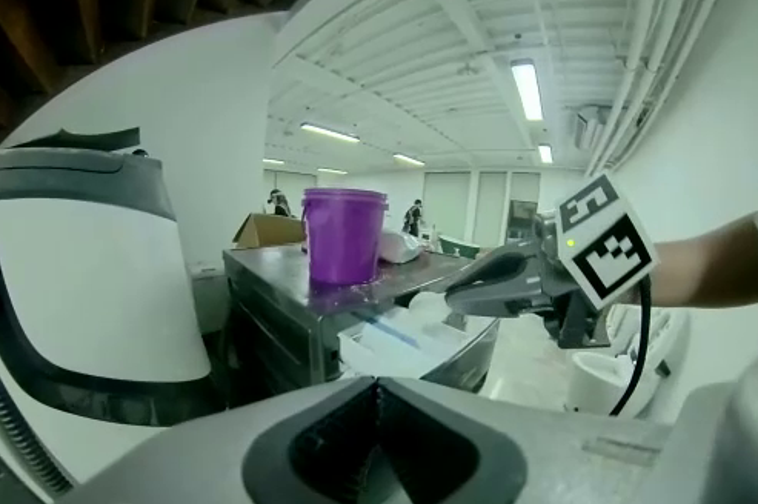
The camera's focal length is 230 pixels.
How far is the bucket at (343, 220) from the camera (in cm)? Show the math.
Actual size: about 12.6 cm
Edges: (308, 236), (379, 236)
Size in pixels = 379 - 308 = 71 px
Distance from the camera = focal length * actual size / size in pixels = 230 * 12.6 / 71 = 40.8 cm
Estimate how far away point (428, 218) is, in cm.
528.3
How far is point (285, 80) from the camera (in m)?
2.356
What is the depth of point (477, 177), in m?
4.787
